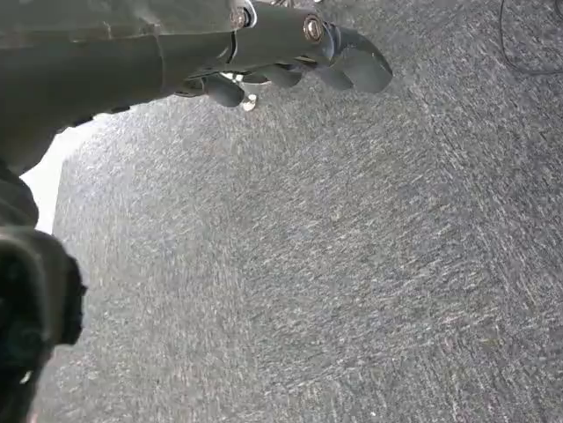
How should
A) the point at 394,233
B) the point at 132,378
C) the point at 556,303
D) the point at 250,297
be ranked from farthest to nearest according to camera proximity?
the point at 132,378
the point at 250,297
the point at 394,233
the point at 556,303

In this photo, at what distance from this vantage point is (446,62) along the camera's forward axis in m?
0.690

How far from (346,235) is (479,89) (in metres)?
0.351

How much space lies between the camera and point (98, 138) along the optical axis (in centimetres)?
171.6

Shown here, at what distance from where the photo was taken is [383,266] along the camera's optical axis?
660 millimetres

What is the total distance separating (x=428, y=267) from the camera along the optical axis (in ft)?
1.984

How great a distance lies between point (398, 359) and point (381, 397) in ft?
0.226

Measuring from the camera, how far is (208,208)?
3.491 feet

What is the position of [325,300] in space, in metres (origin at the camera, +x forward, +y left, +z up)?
(0.728, -0.087, -0.173)

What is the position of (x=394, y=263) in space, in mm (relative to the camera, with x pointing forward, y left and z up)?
(648, -197, -90)

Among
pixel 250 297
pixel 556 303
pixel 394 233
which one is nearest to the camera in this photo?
pixel 556 303

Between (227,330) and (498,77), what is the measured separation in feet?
2.494

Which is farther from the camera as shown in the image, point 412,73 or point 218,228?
point 218,228

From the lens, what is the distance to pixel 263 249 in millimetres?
877

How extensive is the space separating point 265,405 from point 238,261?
32.5 centimetres

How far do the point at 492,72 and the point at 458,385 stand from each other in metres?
0.510

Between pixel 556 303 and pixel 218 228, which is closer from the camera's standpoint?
pixel 556 303

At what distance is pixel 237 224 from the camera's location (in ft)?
3.157

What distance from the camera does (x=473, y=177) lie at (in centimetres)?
59.5

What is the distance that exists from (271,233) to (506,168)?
495 millimetres

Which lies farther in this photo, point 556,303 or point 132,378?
point 132,378

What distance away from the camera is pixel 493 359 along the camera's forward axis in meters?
0.509

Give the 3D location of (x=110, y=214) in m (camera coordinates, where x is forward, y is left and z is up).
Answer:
(1.467, 0.651, -0.012)
